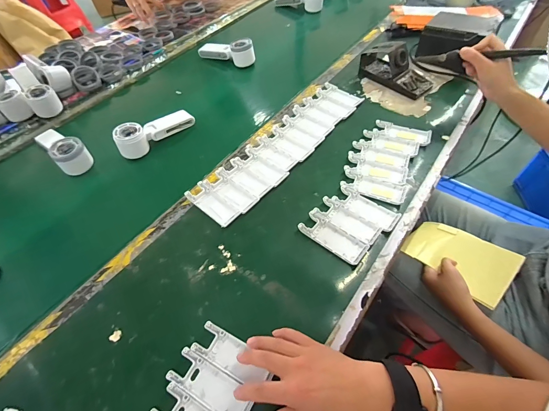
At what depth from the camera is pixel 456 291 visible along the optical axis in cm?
49.1

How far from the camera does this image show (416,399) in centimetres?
28.7

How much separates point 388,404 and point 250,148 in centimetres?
45.0

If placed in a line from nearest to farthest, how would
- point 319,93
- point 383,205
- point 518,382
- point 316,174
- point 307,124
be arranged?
point 518,382
point 383,205
point 316,174
point 307,124
point 319,93

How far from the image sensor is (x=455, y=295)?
19.27 inches

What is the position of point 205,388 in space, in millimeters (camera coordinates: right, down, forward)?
(-82, 218, 349)

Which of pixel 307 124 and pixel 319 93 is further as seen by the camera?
pixel 319 93

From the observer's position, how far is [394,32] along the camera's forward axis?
2.830 feet

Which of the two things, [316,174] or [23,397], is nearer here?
[23,397]

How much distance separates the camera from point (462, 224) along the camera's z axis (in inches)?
28.59

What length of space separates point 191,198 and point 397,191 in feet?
1.176

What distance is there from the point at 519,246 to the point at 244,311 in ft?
1.846

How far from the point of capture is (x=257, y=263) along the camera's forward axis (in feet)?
1.470

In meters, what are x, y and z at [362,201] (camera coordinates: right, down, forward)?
(0.148, -0.006, 0.501)

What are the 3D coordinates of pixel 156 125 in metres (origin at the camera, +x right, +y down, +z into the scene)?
(-0.253, -0.170, 0.626)

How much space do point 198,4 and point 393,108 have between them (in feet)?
2.585

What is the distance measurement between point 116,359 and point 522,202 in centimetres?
185.9

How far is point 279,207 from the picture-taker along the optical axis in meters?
0.501

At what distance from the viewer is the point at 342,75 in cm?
73.9

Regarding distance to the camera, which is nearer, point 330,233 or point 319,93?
point 330,233

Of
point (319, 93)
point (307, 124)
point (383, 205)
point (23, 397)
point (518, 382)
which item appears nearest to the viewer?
point (518, 382)

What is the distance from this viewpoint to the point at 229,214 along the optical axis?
495 millimetres

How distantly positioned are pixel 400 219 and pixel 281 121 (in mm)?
325
